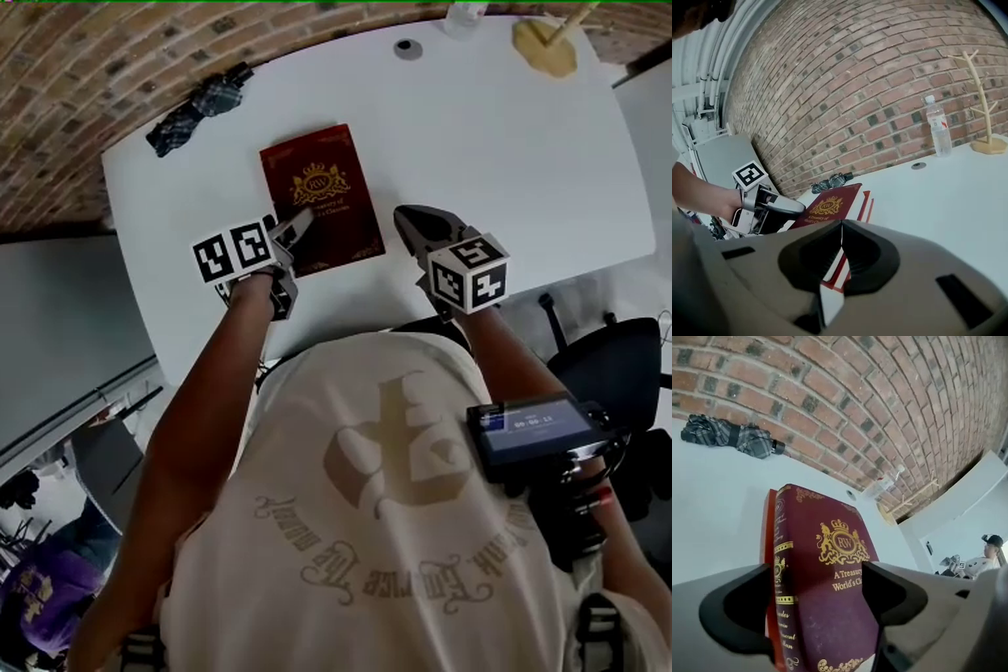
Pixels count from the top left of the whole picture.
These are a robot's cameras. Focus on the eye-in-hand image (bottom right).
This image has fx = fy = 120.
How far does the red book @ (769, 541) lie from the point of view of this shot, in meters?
0.126 m
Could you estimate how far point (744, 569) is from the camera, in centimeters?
6.6 cm
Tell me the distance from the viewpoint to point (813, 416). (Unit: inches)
11.4 in
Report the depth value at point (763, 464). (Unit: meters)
0.244 m
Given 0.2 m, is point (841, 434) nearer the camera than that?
Nope
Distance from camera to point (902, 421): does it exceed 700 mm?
Nope
